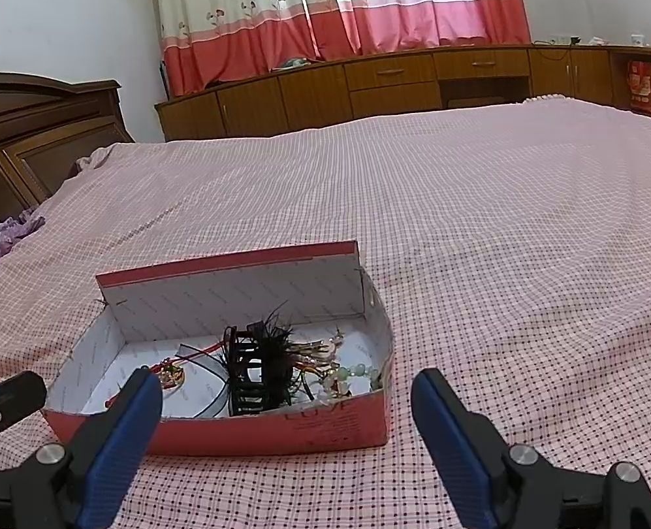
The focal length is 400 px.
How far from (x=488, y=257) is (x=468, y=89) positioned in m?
2.077

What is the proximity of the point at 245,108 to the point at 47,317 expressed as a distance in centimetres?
192.7

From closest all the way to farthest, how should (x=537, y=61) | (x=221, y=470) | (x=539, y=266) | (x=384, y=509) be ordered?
(x=384, y=509) → (x=221, y=470) → (x=539, y=266) → (x=537, y=61)

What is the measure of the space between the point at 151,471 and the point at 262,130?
84.85 inches

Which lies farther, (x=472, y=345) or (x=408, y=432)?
(x=472, y=345)

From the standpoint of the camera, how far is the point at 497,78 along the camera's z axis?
1997 millimetres

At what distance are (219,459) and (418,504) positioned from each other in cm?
13.7

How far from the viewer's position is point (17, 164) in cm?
95.5

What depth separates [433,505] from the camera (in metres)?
0.196

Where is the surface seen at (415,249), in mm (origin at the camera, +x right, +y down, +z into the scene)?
(104, -18, 455)

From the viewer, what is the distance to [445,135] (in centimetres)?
91.0

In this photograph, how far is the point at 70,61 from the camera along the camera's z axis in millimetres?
1365

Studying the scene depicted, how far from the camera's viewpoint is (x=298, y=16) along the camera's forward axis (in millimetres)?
2094

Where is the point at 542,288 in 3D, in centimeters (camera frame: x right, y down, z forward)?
(20.8, 2.3, 34.4)

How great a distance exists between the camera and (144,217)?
78.1 cm

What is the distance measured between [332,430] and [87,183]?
0.968m

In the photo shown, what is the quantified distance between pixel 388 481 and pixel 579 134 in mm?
931

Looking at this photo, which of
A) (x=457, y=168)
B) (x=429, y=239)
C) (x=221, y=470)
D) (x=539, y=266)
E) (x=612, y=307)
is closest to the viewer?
(x=221, y=470)

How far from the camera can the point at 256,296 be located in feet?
1.241

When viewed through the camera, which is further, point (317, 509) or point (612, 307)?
point (612, 307)

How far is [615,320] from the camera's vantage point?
273 mm

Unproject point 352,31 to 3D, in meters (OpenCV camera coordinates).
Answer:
(0.202, -1.446, 2.192)

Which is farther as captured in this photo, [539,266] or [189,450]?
[539,266]
